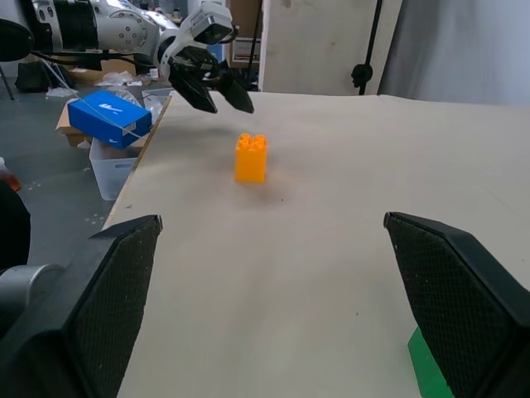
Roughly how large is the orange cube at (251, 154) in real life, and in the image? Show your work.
Real size ~ 4.5 cm
Endpoints: (250, 181), (252, 137)
Size in pixels = sqrt((252 - 250)**2 + (181 - 137)**2) = 44 px
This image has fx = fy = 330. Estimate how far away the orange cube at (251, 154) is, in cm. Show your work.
Depth = focal length * real size / size in pixels = 330 * 4.5 / 44 = 33.8 cm
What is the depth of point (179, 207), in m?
0.30
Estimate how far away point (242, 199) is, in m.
0.32
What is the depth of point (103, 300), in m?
0.06
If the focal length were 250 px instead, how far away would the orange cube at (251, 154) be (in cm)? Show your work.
Depth = focal length * real size / size in pixels = 250 * 4.5 / 44 = 25.6 cm
